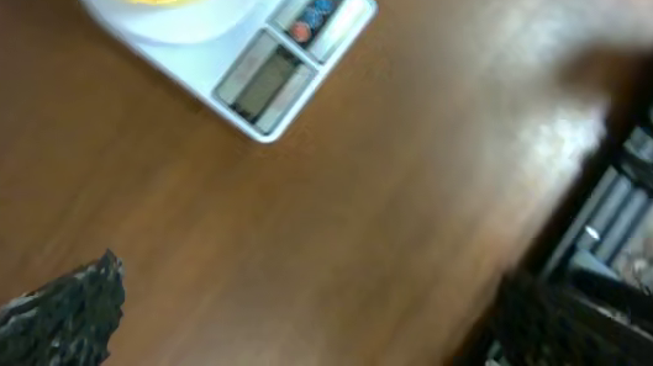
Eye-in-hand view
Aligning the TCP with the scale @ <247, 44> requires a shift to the left.
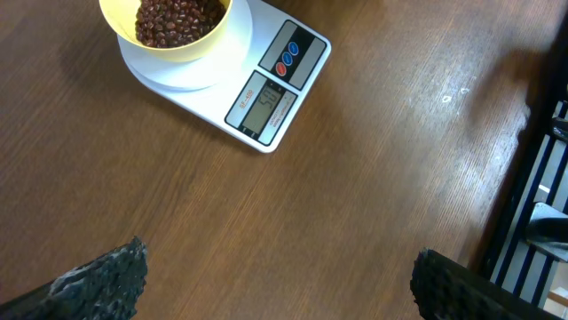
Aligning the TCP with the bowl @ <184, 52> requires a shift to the left.
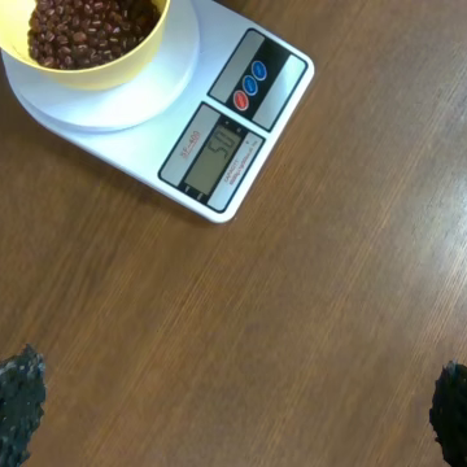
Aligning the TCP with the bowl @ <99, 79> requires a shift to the left.
